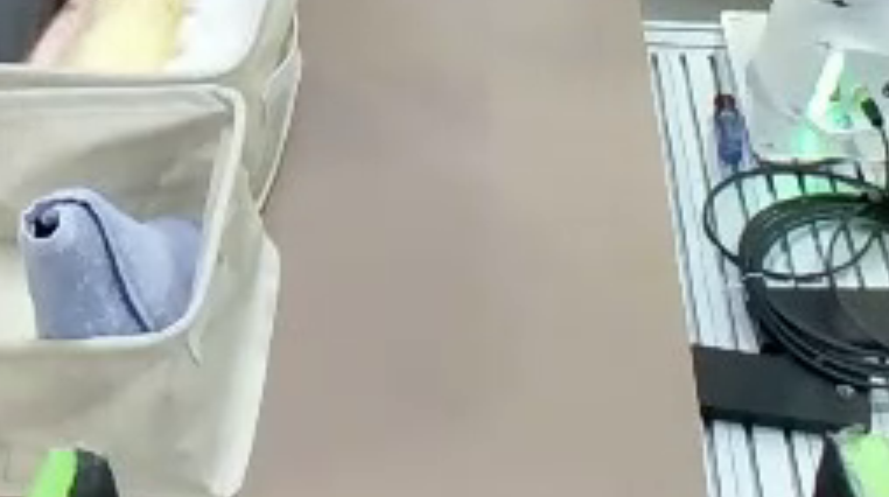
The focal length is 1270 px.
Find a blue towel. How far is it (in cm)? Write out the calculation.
Pixel: (110, 274)
Endpoints: (112, 204), (112, 337)
Size in pixels = 337 - 204 = 133 px
Actual size: about 6.7 cm
Distance from the camera = focal length * actual size / size in pixels = 1270 * 6.7 / 133 = 64.0 cm
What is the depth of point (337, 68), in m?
0.99
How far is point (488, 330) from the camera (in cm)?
78.6
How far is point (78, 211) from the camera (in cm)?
57.1
